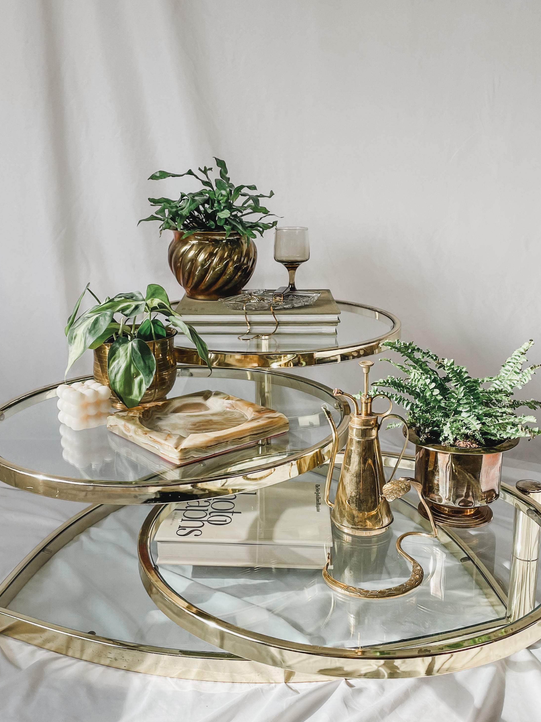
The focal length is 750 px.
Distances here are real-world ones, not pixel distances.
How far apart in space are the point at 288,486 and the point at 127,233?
41.3 inches

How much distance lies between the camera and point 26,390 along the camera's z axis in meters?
2.30

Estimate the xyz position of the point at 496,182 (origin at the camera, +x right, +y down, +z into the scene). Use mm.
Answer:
(640, -506, 2144)

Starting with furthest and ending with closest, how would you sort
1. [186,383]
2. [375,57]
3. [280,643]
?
1. [375,57]
2. [186,383]
3. [280,643]

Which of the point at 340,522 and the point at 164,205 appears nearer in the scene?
the point at 340,522

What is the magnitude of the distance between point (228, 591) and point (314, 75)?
1506 millimetres

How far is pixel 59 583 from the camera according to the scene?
4.60ft

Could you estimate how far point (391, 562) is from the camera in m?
1.14

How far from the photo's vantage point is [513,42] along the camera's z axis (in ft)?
6.76

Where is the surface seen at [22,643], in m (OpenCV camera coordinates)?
(-0.44, 0.50, 1.30)

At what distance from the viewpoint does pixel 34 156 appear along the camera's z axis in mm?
2121

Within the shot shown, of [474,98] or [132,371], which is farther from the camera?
[474,98]

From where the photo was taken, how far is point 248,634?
1021mm

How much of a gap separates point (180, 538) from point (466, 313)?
133cm

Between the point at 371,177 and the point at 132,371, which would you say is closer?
the point at 132,371

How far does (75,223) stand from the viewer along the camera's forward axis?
2.17 meters

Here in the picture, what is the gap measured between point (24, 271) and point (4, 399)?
40 centimetres

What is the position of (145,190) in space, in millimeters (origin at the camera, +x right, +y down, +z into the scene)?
(-355, -484, 2145)

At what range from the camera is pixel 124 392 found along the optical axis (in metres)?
1.17

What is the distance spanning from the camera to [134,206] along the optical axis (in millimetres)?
2151

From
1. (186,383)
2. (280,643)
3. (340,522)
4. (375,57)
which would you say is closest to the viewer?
(280,643)

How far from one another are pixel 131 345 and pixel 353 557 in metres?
0.48

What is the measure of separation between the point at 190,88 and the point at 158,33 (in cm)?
16
